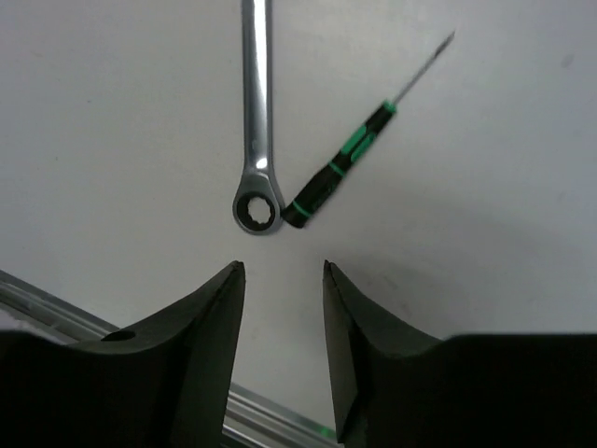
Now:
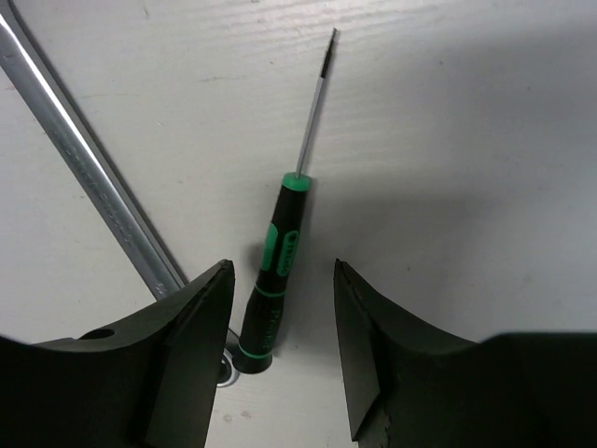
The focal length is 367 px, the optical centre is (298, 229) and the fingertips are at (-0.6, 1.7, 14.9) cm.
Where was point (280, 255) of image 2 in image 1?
[358, 147]
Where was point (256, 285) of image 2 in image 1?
[330, 160]
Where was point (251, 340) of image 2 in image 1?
[306, 198]
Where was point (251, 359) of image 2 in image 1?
[298, 214]
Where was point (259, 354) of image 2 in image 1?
[308, 211]
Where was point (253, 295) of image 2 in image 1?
[323, 167]
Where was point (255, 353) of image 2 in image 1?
[304, 209]
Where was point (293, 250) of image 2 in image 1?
[366, 147]
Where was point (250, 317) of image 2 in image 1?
[312, 183]
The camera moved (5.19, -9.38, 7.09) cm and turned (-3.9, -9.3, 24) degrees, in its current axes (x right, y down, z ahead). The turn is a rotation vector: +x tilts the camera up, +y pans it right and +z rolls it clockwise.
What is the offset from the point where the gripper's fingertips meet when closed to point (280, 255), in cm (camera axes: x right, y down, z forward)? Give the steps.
Same point in image 1: (358, 147)
Lens distortion: small
With the camera's turn undone = (358, 147) rotated by (3.9, 9.3, -24) degrees = (375, 87)
Shift in y = 87 - 255 = -168 px
Pixels from centre = 87 - 229 = -142 px
Depth = (focal length * move down - pixels from centre * move ahead) / shift = (367 * (-9.38) - (-142) * 7.09) / (-168) = (-3442.46 - (-1006.78)) / (-168) = -2435.68 / (-168) = 14.5 cm
Right of the camera = (x - centre x) * depth / focal length = (280 - 298) * 14.5 / 367 = -0.7 cm
Down from the camera = (y - centre y) * depth / focal length = (255 - 229) * 14.5 / 367 = 1.0 cm
Offset = (right, down, depth) - fingertips = (-0.7, 1.0, 14.5) - (-0.6, 1.7, 14.9) = (-0.1, -0.7, -0.4) cm
Is that point where the fingertips would close? yes
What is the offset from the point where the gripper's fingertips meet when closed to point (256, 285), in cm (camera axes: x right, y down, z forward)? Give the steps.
Same point in image 1: (330, 160)
Lens distortion: small
With the camera's turn undone = (330, 160) rotated by (3.9, 9.3, -24) degrees = (353, 113)
Shift in y = 113 - 285 = -172 px
Pixels from centre = 113 - 229 = -116 px
Depth = (focal length * move down - pixels from centre * move ahead) / shift = (367 * (-9.38) - (-116) * 7.09) / (-172) = (-3442.46 - (-822.44)) / (-172) = -2620.02 / (-172) = 15.2 cm
Right of the camera = (x - centre x) * depth / focal length = (256 - 298) * 15.2 / 367 = -1.7 cm
Down from the camera = (y - centre y) * depth / focal length = (285 - 229) * 15.2 / 367 = 2.3 cm
Offset = (right, down, depth) - fingertips = (-1.7, 2.3, 15.2) - (-0.6, 1.7, 14.9) = (-1.1, 0.6, 0.3) cm
Is that point where the fingertips would close? yes
